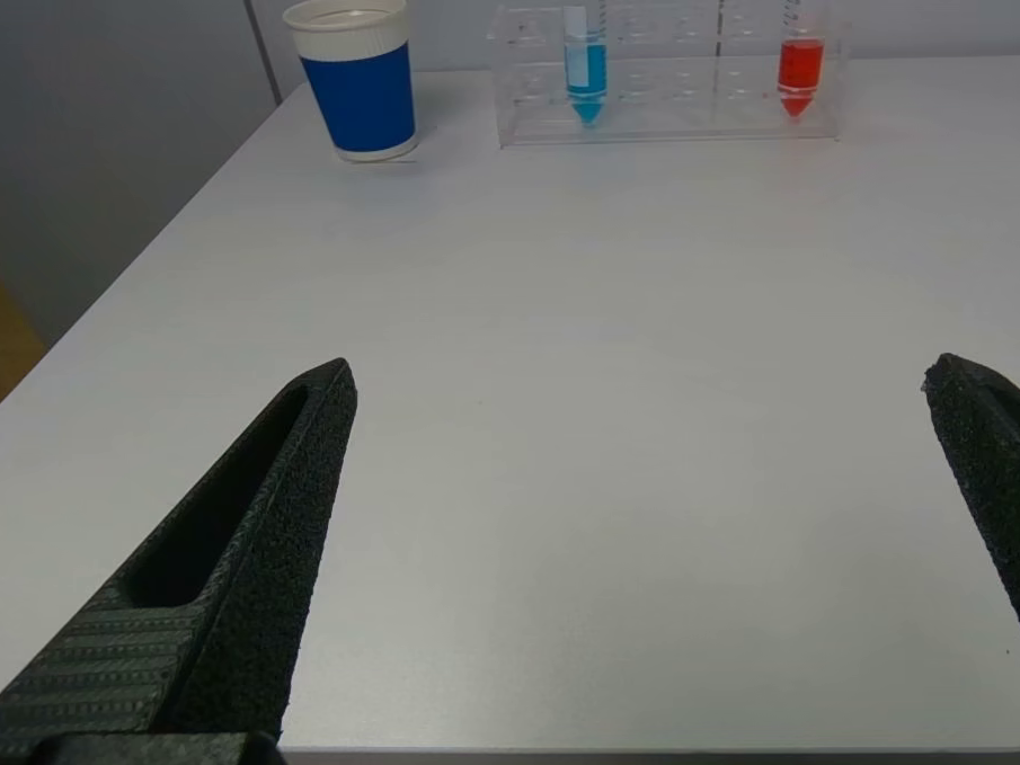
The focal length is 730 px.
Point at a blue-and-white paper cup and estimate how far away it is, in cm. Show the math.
Pixel: (346, 74)
Endpoints: (311, 83), (411, 75)
Size in the image = √((411 - 311)² + (83 - 75)²) = 100 px
Physical size ≈ 6.5 cm
Distance = focal length · physical size / size in the image = 730 · 6.5 / 100 = 47.5 cm
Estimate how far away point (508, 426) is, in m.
0.31
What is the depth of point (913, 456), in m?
0.29
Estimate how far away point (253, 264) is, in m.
0.42
